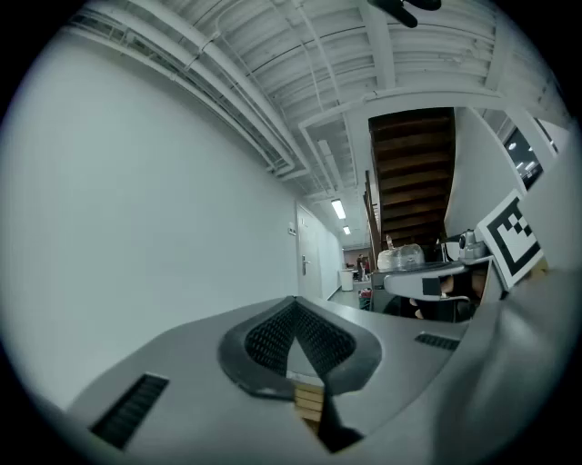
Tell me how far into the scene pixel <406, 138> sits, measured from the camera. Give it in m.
1.247 m.
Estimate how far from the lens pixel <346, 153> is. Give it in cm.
191.0 cm.
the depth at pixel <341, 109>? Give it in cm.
99.2 cm.
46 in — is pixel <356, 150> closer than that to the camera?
No.
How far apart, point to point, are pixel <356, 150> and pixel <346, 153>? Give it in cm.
34.8 cm.
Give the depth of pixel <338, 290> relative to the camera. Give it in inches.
170.0 in.
